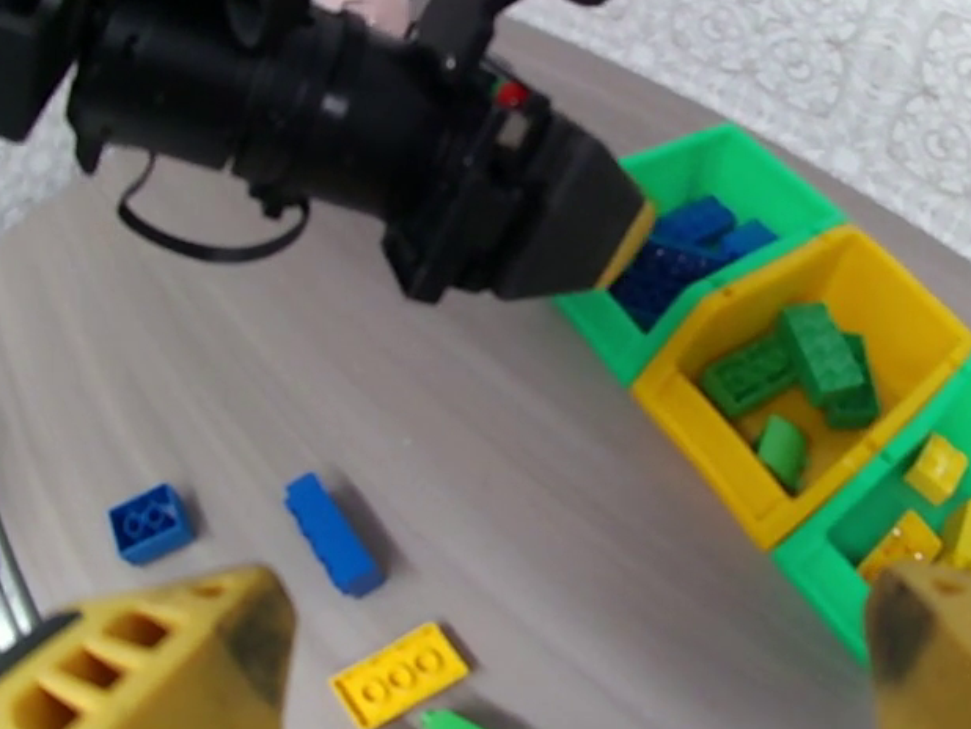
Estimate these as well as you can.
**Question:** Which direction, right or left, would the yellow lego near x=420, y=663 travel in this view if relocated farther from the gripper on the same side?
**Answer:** left

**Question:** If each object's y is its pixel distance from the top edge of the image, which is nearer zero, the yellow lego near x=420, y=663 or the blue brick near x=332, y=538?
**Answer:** the blue brick

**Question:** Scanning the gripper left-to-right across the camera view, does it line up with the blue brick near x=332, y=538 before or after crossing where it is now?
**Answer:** before

